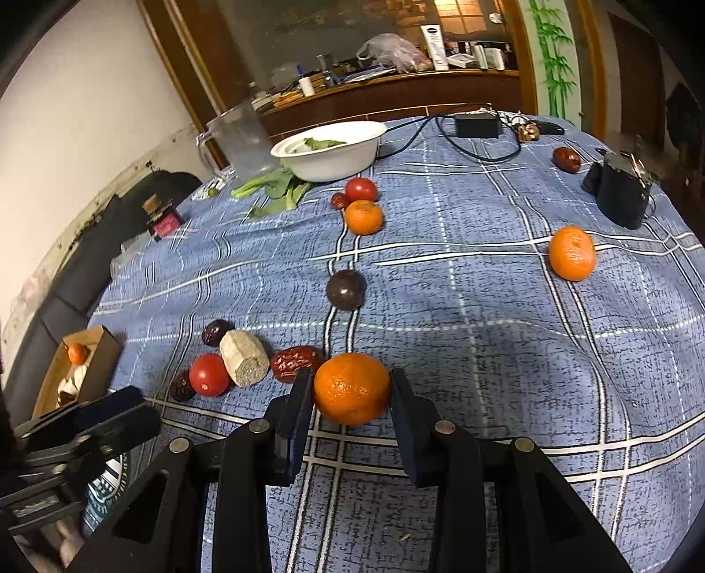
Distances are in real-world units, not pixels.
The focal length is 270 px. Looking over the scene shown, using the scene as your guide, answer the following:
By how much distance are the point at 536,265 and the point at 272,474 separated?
0.191m

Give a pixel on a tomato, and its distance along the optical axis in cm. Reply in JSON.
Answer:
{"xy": [360, 190], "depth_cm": 24.7}

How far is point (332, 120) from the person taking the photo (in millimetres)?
784

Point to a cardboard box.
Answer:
(83, 368)

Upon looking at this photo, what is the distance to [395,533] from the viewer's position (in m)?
0.087

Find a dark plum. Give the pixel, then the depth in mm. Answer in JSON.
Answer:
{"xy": [346, 288], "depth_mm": 172}

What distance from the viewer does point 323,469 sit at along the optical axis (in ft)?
0.388

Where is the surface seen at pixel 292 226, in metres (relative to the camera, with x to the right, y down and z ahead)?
(-0.056, -0.079, 0.262)

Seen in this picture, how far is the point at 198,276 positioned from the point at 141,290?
0.489 feet

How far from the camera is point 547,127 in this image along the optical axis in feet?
0.913

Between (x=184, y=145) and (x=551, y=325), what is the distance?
1819 mm

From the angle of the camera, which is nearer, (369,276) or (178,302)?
(369,276)

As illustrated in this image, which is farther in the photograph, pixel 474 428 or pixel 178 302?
pixel 178 302

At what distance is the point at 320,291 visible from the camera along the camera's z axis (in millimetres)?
200

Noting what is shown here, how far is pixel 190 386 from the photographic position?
0.546ft

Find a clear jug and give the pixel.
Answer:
(240, 141)

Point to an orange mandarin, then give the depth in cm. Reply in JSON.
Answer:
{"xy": [351, 388], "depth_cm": 10.1}

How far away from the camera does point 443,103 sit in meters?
0.608

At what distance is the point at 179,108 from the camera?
1074 millimetres

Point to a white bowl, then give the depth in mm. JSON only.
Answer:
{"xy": [331, 150], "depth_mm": 258}

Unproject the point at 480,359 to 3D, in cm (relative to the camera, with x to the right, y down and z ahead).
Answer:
(6.9, 2.9, 12.9)

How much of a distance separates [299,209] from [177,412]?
0.229m
